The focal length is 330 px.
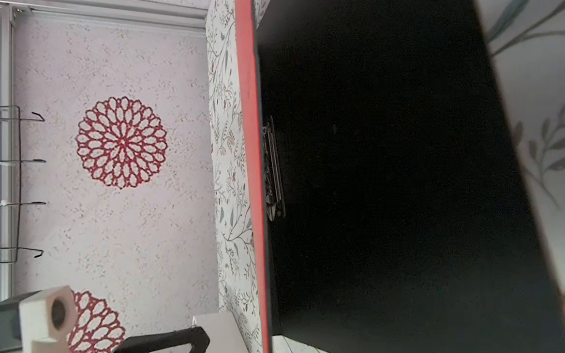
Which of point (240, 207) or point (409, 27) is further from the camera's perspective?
point (240, 207)

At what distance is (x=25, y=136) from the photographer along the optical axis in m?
0.517

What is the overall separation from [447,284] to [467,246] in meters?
0.020

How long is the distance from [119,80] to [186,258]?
356mm

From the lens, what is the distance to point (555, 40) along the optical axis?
4.98 inches

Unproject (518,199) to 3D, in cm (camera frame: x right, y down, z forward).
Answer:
(8.5, 0.9, 13.7)

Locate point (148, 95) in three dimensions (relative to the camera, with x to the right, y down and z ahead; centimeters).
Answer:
(-27.3, -15.4, 62.3)

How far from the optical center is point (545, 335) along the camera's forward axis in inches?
5.04

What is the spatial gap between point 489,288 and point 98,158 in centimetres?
60.9

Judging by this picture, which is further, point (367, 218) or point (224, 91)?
point (224, 91)

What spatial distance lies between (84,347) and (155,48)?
1.825 ft

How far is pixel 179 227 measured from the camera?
0.620 m

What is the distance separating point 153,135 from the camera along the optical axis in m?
0.618

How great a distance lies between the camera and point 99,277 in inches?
21.51

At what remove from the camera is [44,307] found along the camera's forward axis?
19.0 centimetres

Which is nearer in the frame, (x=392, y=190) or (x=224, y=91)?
(x=392, y=190)

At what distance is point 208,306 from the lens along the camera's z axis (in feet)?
2.054
